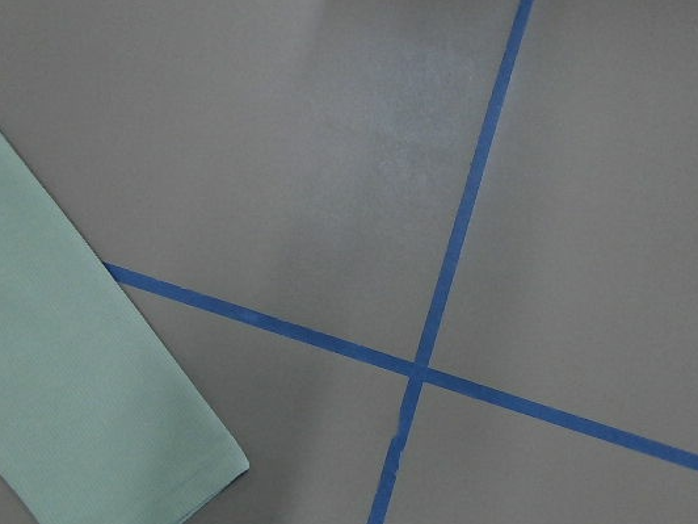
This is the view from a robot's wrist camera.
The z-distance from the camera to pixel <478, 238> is 44 cm.
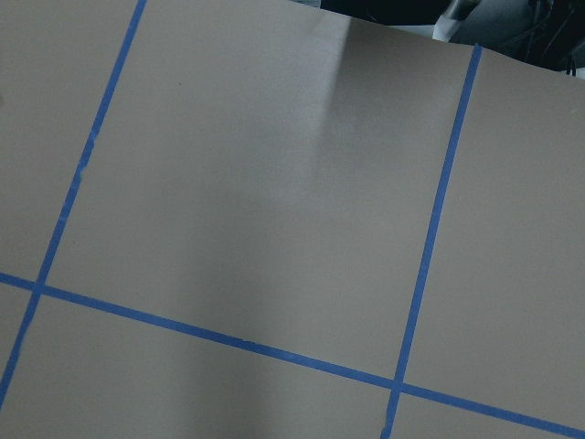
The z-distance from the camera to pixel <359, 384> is 45 cm.
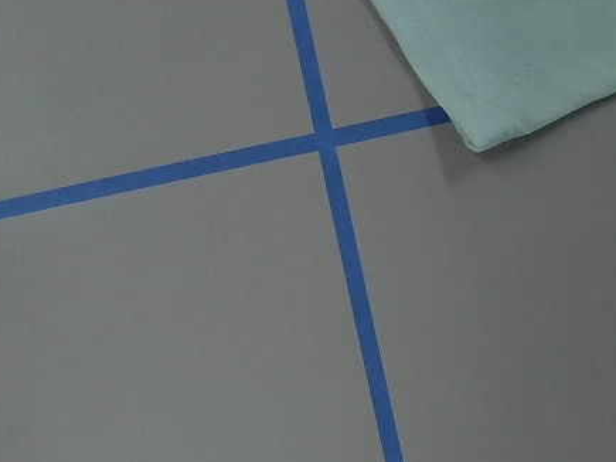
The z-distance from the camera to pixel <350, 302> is 36 cm.
